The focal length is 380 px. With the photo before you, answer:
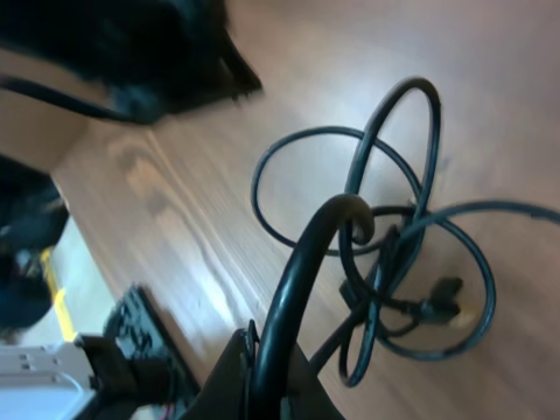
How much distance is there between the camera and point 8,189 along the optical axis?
2.00m

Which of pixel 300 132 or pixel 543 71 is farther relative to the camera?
pixel 300 132

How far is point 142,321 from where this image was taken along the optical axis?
531mm

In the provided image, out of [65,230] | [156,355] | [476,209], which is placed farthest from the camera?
[65,230]

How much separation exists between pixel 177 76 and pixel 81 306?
6.633 feet

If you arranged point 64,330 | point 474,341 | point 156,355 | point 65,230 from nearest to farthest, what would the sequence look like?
point 474,341, point 156,355, point 64,330, point 65,230

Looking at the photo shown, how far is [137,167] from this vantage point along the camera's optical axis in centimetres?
66.0

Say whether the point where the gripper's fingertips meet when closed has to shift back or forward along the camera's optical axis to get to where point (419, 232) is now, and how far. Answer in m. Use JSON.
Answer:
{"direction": "forward", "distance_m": 0.302}

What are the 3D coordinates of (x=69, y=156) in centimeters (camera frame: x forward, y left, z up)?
(77.4, 44.2, 11.2)

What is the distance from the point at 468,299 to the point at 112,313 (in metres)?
0.48

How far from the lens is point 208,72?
219mm

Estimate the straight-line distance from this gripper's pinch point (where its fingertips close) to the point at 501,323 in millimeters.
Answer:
341

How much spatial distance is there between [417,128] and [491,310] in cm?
20.7

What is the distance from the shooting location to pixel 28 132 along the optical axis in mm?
713

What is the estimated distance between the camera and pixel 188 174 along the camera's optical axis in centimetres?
59.3

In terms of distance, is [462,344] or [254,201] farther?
[254,201]

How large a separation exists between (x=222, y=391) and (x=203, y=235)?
497 mm

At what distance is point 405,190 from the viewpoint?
0.43 metres

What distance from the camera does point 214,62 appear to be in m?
0.21

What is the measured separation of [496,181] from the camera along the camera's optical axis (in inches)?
15.21

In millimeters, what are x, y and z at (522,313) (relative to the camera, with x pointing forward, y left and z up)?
(350, -220, -94)

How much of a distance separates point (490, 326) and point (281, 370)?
357 millimetres

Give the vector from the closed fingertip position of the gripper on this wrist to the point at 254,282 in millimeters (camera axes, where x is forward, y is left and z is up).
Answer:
(394, 29, -59)

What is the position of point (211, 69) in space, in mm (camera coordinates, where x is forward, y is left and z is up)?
(218, 40, 82)

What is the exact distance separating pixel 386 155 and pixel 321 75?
156mm

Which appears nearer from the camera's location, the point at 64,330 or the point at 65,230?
the point at 64,330

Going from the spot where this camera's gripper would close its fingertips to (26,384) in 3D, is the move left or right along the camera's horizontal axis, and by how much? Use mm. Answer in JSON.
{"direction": "left", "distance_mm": 204}
